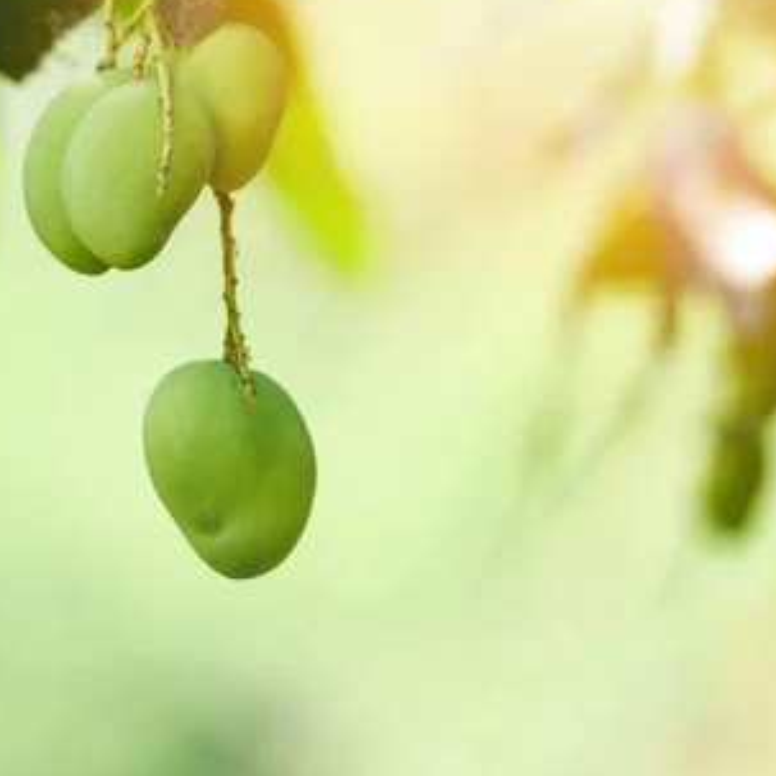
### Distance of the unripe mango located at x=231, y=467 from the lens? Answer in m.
1.190 meters, roughly.

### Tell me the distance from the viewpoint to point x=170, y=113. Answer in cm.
It's about 111.5 centimeters away.

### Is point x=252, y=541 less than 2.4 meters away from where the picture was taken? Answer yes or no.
yes

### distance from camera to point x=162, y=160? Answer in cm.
Roughly 111.5 centimeters from the viewpoint.

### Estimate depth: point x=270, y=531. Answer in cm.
Close to 118.7 centimeters.

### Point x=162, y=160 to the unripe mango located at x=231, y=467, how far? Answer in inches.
I get 5.3 inches.

